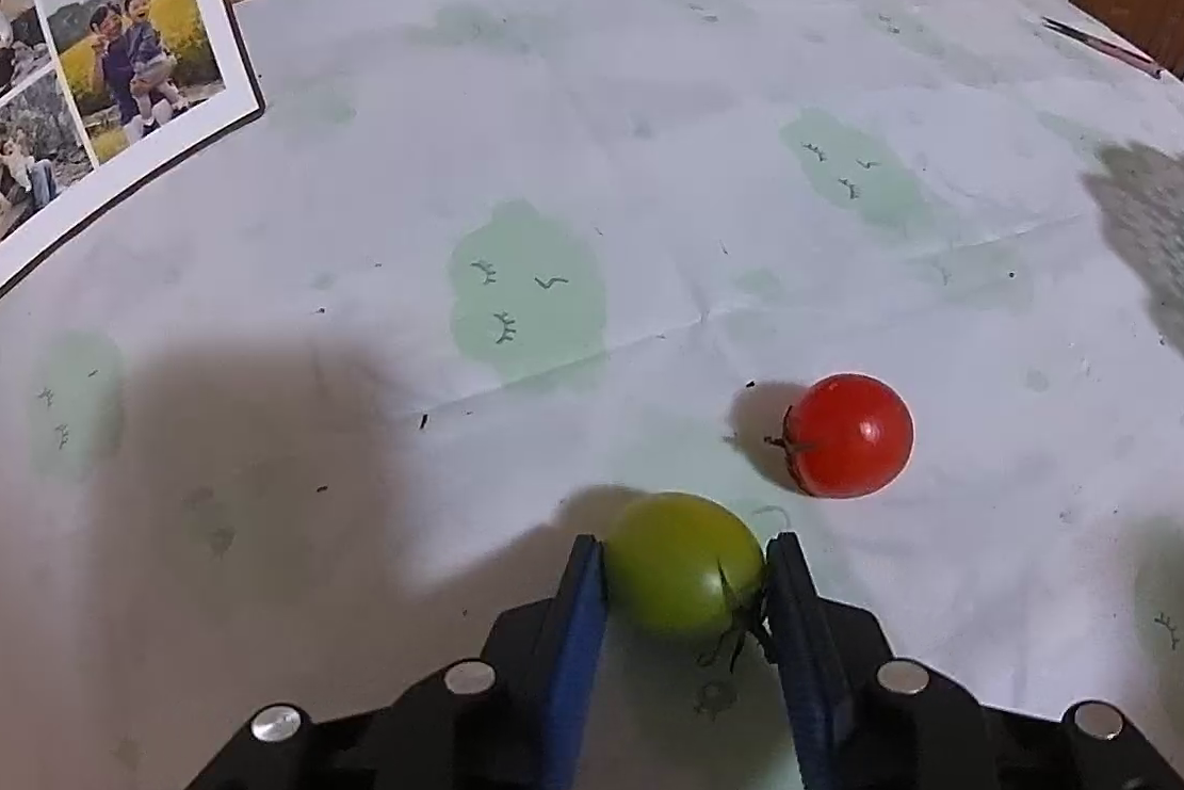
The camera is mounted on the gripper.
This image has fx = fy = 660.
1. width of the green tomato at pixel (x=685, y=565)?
approximately 2.8cm
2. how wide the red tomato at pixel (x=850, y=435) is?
approximately 2.9cm
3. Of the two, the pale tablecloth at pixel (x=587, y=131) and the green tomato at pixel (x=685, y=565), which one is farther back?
the pale tablecloth
